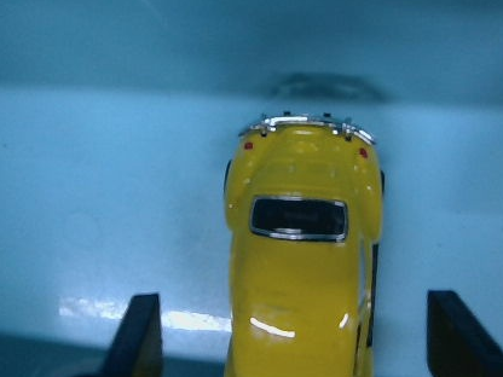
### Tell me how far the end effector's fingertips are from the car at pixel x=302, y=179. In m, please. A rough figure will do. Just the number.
0.04

